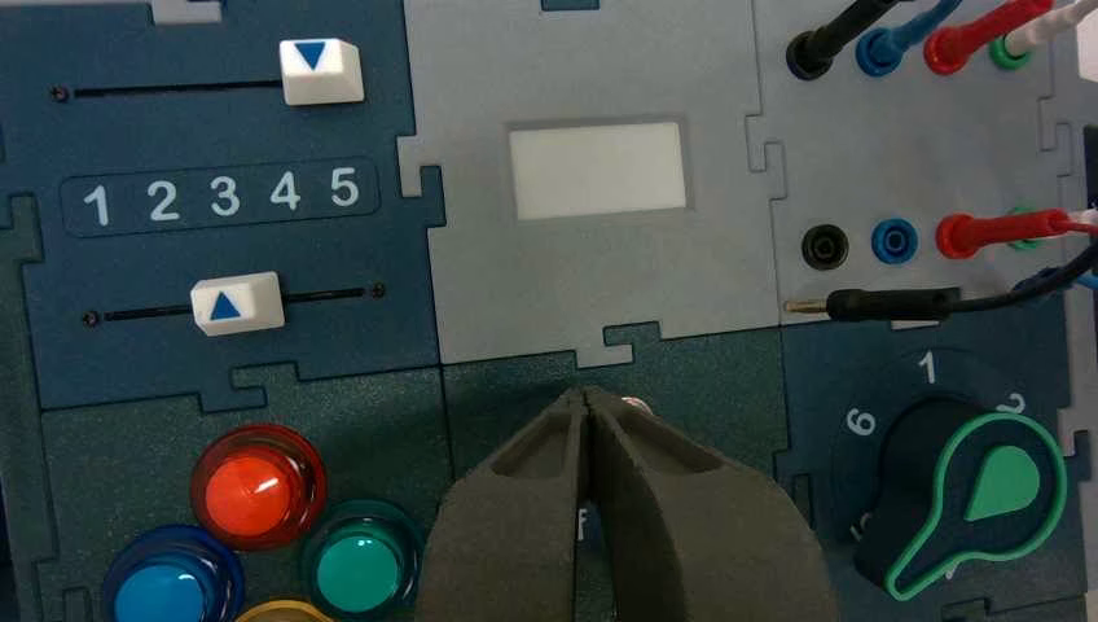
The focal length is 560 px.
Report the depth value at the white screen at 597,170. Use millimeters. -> About 157 millimeters
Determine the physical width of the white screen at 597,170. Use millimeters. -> About 25 millimeters
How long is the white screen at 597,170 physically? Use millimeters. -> About 48 millimeters
